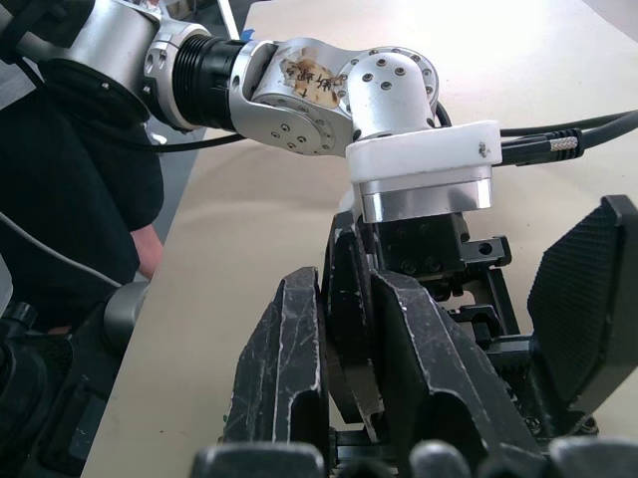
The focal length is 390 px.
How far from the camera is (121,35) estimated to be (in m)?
0.23

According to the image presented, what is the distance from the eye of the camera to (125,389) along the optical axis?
7.40 inches

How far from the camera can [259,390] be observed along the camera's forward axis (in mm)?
59

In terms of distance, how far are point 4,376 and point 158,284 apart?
5.60 inches

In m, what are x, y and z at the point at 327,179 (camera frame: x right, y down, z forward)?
(0.005, -0.037, 0.265)

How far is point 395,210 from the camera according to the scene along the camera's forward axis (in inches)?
5.07

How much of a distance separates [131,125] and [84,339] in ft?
0.65

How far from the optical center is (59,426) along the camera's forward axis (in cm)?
28.2

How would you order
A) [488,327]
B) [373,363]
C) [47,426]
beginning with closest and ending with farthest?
[373,363] → [488,327] → [47,426]

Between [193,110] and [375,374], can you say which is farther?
[193,110]

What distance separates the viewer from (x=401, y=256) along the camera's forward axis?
139mm

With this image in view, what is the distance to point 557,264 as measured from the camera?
0.09 meters

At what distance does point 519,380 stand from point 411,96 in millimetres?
124

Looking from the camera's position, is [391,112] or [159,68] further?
[159,68]

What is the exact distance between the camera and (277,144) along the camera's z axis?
0.771 feet

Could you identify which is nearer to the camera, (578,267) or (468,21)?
(578,267)

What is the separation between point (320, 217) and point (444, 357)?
187mm

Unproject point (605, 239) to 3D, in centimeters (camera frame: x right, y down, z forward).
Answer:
(5.1, 0.1, 6.9)

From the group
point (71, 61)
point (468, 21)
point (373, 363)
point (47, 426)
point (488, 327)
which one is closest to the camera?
point (373, 363)

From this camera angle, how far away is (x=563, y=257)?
8.4 centimetres

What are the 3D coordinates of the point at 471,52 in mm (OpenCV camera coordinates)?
(131, -159, 340)

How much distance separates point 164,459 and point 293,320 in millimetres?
137

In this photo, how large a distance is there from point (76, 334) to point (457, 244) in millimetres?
338
